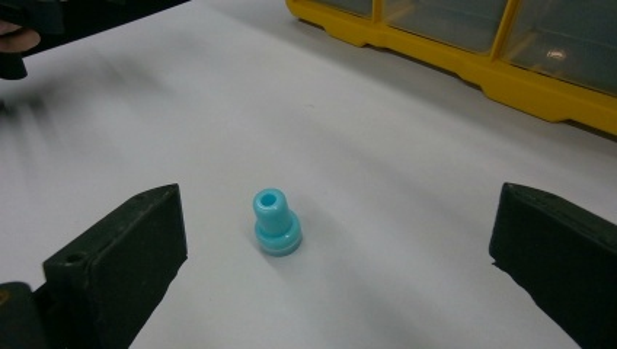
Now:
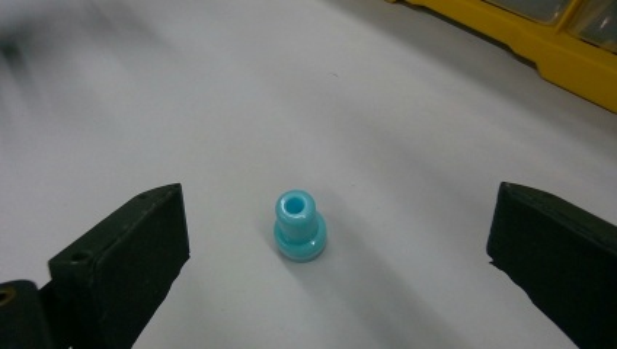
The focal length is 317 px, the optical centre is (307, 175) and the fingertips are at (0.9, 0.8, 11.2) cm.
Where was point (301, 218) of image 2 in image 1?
[273, 209]
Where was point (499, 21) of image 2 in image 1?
[446, 54]
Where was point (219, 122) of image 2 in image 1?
[210, 149]
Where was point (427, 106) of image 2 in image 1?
[391, 127]
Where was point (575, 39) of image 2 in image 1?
[507, 65]
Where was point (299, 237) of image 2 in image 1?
[274, 230]
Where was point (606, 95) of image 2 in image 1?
[540, 107]
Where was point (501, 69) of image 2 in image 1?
[453, 93]
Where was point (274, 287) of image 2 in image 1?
[256, 278]
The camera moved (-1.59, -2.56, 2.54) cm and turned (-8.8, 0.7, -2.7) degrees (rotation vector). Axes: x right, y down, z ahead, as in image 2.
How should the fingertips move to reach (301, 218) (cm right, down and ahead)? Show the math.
In image 1: (273, 209)
Lens distortion: small
Corrected for the turn = (273, 209) rotated by (8.8, -0.7, 2.7) degrees = (269, 158)
Shift in y = 158 - 218 = -60 px
Pixels from centre = 158 - 175 = -17 px
Depth = (focal length * move down - pixels from centre * move ahead) / shift = (317 * (-2.56) - (-17) * 2.54) / (-60) = (-811.52 - (-43.18)) / (-60) = -768.34 / (-60) = 12.8 cm
Right of the camera = (x - centre x) * depth / focal length = (301 - 307) * 12.8 / 317 = -0.2 cm
Down from the camera = (y - centre y) * depth / focal length = (218 - 175) * 12.8 / 317 = 1.7 cm
Offset = (right, down, depth) - fingertips = (-0.2, 1.7, 12.8) - (0.9, 0.8, 11.2) = (-1.1, 0.9, 1.6) cm
Between the fingers? maybe
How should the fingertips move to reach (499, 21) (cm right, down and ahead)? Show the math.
In image 1: (446, 54)
Lens distortion: small
Corrected for the turn = (446, 54) rotated by (8.8, -0.7, 2.7) degrees = (458, 2)
Shift in x = 458 - 499 = -41 px
Pixels from centre = 458 - 307 = 151 px
Depth = (focal length * move right - pixels from centre * move ahead) / shift = (317 * (-1.59) - 151 * 2.54) / (-41) = (-504.03 - 383.54) / (-41) = -887.57 / (-41) = 21.6 cm
Right of the camera ~ 13.3 cm
Down from the camera ~ -10.7 cm
Offset = (right, down, depth) - fingertips = (13.3, -10.7, 21.6) - (0.9, 0.8, 11.2) = (12.4, -11.5, 10.4) cm
Between the fingers? no
